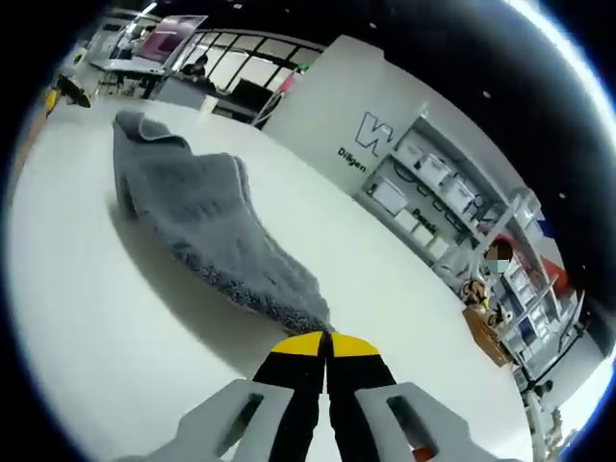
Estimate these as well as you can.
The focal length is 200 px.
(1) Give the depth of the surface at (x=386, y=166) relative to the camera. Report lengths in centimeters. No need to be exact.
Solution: about 246 cm
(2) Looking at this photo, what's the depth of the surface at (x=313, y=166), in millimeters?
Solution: about 2738 mm
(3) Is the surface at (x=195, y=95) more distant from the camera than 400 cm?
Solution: no
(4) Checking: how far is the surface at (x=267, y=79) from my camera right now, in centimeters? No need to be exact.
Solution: about 303 cm
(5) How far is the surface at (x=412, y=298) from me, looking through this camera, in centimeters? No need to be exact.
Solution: about 47 cm
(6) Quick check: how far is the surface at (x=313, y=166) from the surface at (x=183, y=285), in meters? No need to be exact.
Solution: about 2.80 m
